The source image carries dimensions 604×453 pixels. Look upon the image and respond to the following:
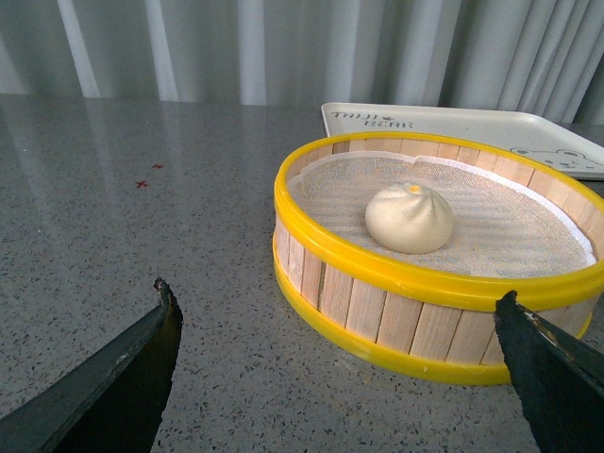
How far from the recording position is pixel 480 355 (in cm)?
18.9

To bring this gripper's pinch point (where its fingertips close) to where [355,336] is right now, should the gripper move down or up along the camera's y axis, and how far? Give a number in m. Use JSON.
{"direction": "down", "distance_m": 0.036}

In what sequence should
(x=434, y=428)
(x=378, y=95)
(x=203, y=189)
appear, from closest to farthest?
1. (x=434, y=428)
2. (x=203, y=189)
3. (x=378, y=95)

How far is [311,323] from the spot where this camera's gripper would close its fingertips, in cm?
13.2

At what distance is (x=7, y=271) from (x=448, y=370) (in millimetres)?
297

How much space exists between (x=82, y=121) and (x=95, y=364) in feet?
2.016

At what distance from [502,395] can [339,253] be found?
0.116 metres

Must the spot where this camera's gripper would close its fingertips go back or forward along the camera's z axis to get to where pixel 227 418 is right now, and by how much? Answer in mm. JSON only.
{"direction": "forward", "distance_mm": 77}

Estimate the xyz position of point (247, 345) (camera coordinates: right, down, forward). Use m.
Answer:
(-0.031, 0.065, 0.217)

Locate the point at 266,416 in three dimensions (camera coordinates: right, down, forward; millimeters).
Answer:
(-17, 89, 181)

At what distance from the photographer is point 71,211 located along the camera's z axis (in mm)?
339

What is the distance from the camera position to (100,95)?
2.202 feet

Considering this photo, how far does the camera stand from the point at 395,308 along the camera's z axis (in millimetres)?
187

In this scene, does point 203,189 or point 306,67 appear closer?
point 203,189

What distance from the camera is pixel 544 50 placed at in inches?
24.72

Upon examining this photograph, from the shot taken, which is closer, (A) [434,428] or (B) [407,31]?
(A) [434,428]

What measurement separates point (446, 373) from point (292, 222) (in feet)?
0.380

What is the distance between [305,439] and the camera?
17.3 cm

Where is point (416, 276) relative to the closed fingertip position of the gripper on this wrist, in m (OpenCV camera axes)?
(0.045, -0.001, 0.073)

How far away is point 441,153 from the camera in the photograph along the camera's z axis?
35.4 cm

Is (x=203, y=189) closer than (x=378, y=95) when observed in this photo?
Yes

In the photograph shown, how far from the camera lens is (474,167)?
1.128ft

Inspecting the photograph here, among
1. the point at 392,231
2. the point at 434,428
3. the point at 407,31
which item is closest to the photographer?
the point at 434,428

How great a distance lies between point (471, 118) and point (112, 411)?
2.437 ft

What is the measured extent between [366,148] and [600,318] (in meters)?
0.222

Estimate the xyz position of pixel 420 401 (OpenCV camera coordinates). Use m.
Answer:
(0.061, 0.087, 0.193)

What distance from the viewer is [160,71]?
65.7 centimetres
